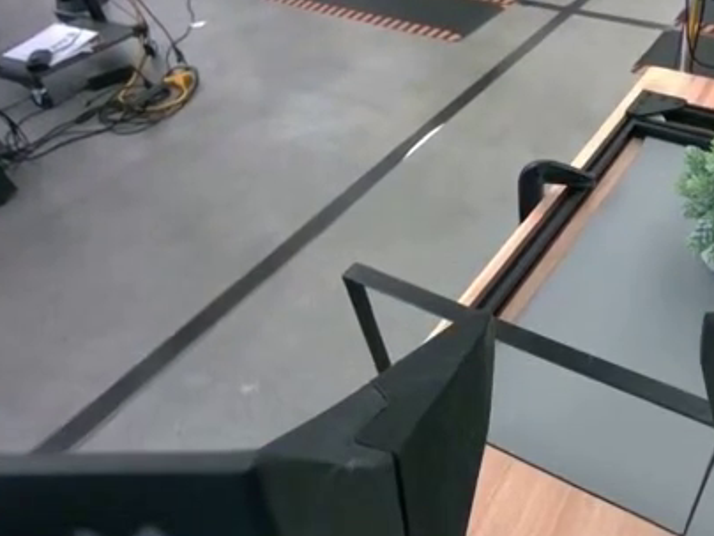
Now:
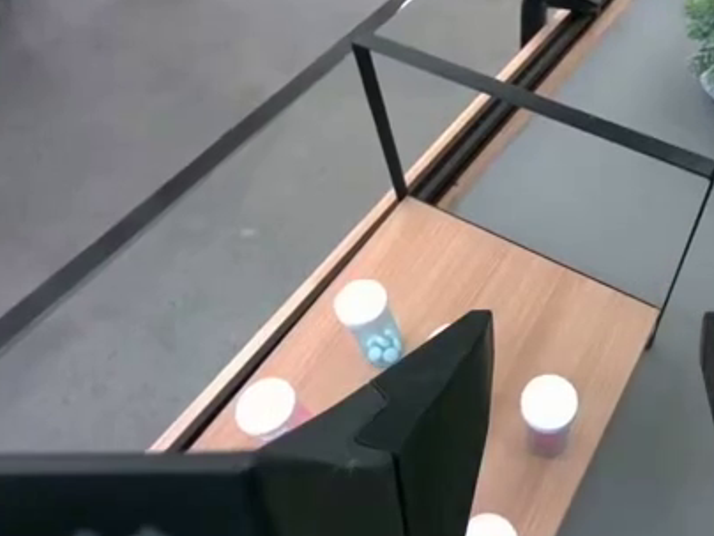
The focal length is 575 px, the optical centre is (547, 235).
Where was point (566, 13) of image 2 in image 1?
[562, 188]
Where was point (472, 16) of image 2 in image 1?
[475, 161]
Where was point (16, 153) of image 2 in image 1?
[24, 313]
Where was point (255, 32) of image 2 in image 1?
[267, 185]
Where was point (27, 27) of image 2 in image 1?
[53, 189]
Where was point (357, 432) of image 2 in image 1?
on the gripper
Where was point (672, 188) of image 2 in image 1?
[681, 372]
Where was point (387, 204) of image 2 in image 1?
hidden
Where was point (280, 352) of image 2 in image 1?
out of view
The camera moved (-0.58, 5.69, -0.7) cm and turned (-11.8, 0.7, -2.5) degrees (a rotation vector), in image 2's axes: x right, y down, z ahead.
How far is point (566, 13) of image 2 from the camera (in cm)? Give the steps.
Same point in image 1: (562, 188)
Lens distortion: small
With the camera's turn undone = (562, 188) rotated by (11.8, -0.7, 2.5) degrees = (560, 66)
Disparity in y = 66 - 13 = 53 px
Pixels from centre = 66 - 235 = -169 px
Depth = (focal length · move down - pixels from centre · move ahead) / disparity = (575 · 5.69 - (-169) · (-0.7)) / 53 = (3271.75 - 118.3) / 53 = 3153.45 / 53 = 59.5 cm
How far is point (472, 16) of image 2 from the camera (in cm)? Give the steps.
Same point in image 1: (475, 161)
Lens distortion: small
With the camera's turn undone = (475, 161) rotated by (11.8, -0.7, 2.5) degrees = (470, 32)
Disparity in y = 32 - 16 = 16 px
Pixels from centre = 32 - 235 = -203 px
Depth = (focal length · move down - pixels from centre · move ahead) / disparity = (575 · 5.69 - (-203) · (-0.7)) / 16 = (3271.75 - 142.1) / 16 = 3129.65 / 16 = 195.6 cm
